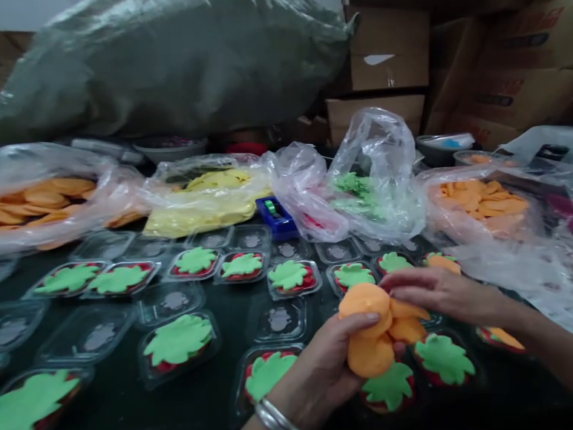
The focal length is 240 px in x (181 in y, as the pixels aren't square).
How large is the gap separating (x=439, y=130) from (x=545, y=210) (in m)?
0.85

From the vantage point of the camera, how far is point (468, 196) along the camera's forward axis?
22.19 inches

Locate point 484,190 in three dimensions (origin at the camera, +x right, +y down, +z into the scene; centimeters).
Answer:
(61.4, -9.7, 62.4)

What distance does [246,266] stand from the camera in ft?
1.52

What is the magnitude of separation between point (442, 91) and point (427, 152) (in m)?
0.54

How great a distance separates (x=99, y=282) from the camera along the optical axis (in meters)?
0.48

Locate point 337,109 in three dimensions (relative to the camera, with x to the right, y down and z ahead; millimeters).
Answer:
(249, -699, 1101)

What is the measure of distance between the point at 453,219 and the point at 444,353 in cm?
32.9

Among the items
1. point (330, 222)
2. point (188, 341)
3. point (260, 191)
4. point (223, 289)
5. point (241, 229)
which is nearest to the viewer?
point (188, 341)

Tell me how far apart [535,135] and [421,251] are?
75.7cm

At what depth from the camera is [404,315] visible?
25.9 cm

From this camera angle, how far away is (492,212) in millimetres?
531

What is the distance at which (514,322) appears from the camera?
184 mm

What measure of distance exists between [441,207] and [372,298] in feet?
1.31

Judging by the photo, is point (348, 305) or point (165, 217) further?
point (165, 217)

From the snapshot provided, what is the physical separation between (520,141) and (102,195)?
1296 mm

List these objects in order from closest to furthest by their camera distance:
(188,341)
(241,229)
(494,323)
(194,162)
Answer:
(494,323)
(188,341)
(241,229)
(194,162)

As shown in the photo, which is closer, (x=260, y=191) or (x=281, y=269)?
(x=281, y=269)

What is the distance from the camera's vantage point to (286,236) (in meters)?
0.55

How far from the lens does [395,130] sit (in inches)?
19.62

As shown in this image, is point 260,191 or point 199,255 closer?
point 199,255

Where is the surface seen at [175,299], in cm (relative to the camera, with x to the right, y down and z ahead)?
(-17.9, 18.4, 46.1)

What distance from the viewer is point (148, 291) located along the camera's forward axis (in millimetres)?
456
